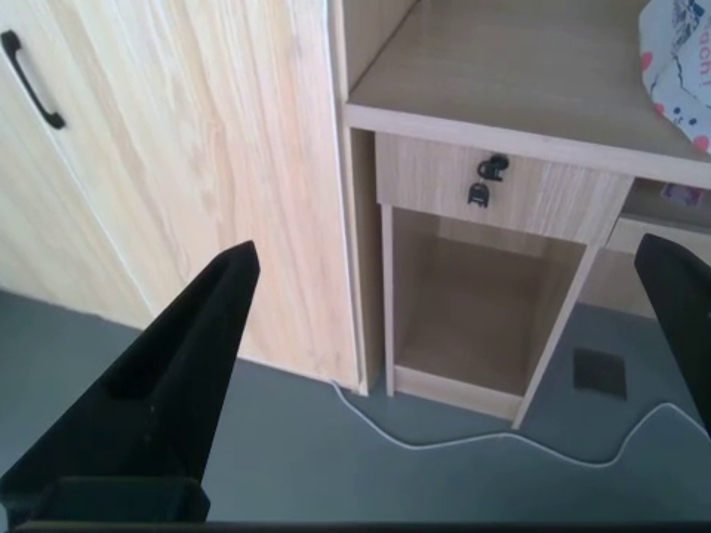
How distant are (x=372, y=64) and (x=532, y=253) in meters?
0.64

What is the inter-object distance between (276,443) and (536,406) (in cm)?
52.5

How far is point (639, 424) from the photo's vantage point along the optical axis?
92.7 centimetres

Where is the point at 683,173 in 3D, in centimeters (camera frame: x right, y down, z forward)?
(31.6, -8.9, 44.5)

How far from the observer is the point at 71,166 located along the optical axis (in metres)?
0.73

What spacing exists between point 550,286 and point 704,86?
0.44 metres

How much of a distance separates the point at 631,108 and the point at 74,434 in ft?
1.86

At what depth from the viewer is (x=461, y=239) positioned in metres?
1.09

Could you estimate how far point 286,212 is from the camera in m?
0.66

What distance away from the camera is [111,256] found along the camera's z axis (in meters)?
0.88

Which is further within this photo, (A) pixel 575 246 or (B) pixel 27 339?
(B) pixel 27 339

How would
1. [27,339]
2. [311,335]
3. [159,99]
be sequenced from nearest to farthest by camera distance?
[159,99] < [311,335] < [27,339]

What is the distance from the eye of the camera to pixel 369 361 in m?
0.90

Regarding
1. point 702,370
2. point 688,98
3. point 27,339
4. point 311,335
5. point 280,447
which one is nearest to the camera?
point 702,370

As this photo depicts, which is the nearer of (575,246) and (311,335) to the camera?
(575,246)

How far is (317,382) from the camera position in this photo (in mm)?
1027

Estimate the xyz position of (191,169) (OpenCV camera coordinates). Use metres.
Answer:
(-0.210, -0.125, 0.656)

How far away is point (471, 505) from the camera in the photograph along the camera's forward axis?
86.2 centimetres

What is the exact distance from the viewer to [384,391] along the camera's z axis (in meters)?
1.01

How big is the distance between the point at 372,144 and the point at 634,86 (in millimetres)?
306

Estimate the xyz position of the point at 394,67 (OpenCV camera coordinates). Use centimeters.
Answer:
(4.6, -22.8, 56.3)

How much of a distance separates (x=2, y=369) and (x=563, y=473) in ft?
3.76

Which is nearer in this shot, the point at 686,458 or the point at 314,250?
the point at 314,250
